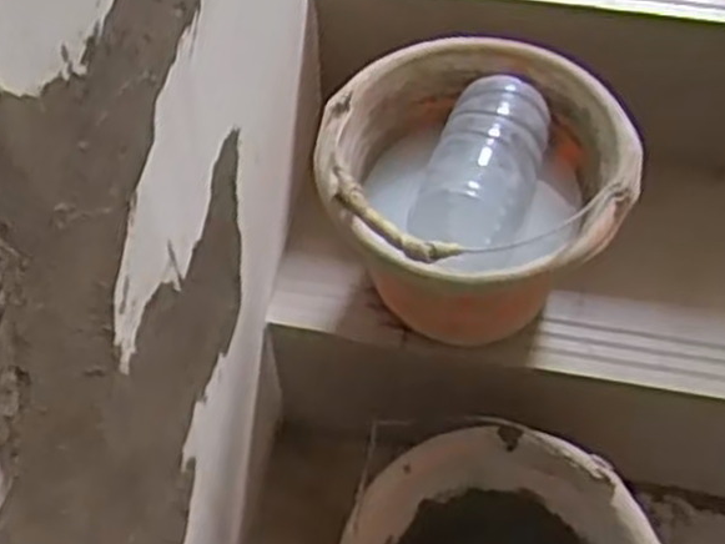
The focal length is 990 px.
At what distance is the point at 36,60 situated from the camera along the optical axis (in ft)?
1.258

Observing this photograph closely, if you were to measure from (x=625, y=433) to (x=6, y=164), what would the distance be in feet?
2.182

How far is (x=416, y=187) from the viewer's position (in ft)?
2.531

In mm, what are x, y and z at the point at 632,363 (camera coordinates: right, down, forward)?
(236, 80, 863)

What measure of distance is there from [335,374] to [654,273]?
12.95 inches

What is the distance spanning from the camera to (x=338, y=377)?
870 millimetres

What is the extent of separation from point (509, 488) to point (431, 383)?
0.362 ft

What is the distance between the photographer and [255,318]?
2.689 ft

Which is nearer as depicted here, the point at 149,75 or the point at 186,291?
the point at 149,75

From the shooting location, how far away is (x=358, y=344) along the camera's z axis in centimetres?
85.9

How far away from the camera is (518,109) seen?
799 millimetres

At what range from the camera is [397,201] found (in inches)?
30.57

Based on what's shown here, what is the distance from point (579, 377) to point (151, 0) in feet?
1.737

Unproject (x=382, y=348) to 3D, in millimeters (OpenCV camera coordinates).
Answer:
(17, 66, 856)

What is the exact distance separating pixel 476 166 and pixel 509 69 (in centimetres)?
11.8

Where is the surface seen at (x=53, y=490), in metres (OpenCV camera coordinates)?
(-0.143, 0.101, 0.462)

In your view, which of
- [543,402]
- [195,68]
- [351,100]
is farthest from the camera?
[543,402]

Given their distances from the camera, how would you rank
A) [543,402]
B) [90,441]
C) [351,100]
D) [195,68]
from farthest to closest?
[543,402] → [351,100] → [195,68] → [90,441]

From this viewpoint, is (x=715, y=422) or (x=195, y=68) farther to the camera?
(x=715, y=422)

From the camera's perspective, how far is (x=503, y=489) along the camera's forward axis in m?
0.827

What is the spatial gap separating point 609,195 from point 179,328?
0.332 metres

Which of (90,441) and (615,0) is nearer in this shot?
(90,441)

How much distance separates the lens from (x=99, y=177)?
460mm
